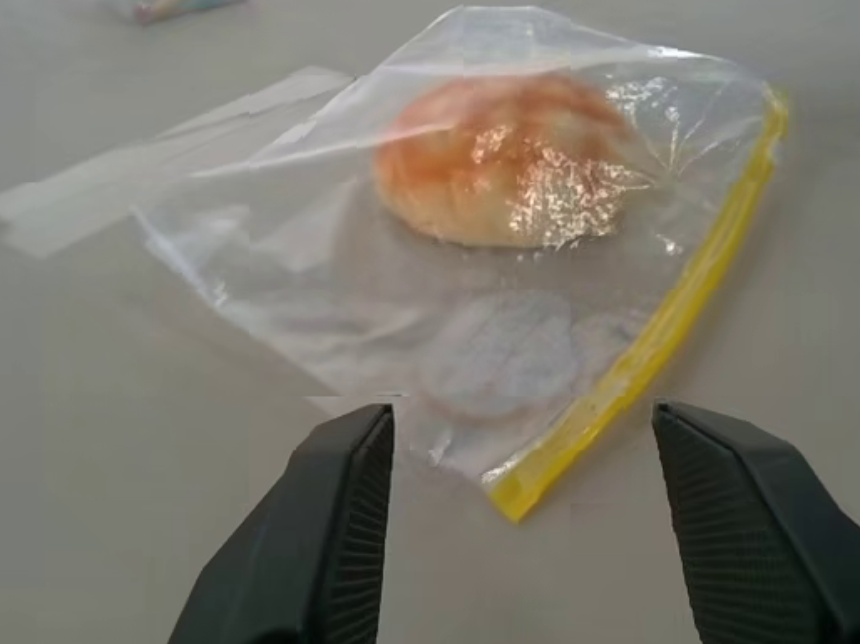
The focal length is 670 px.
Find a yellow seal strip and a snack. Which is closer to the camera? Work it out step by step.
Yellow seal strip: pixel (521, 487), depth ~ 16.0 cm
Snack: pixel (491, 161), depth ~ 23.3 cm
Comparison: 16.0 < 23.3
Closer: yellow seal strip
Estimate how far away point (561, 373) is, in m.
0.188
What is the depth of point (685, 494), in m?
0.090
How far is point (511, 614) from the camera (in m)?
0.125
